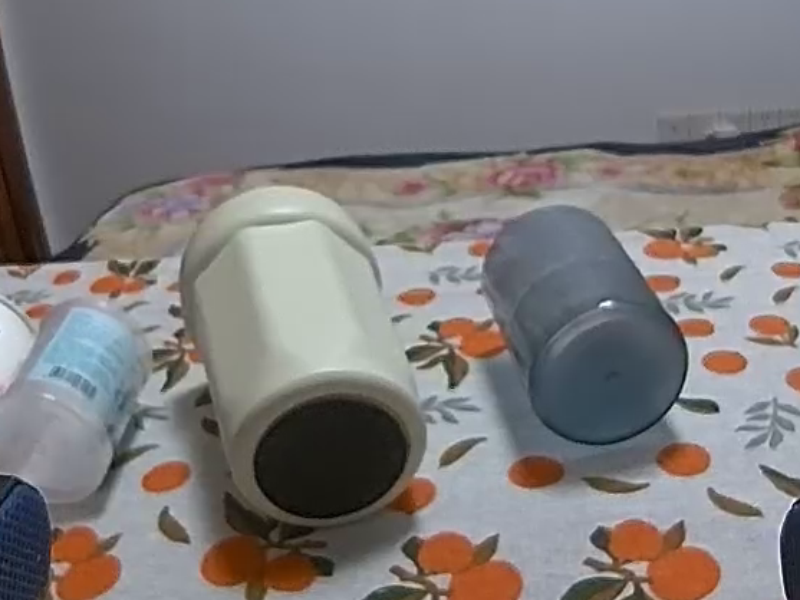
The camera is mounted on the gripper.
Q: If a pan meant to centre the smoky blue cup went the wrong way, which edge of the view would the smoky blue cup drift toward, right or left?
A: right
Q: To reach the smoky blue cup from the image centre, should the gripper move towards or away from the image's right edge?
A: towards
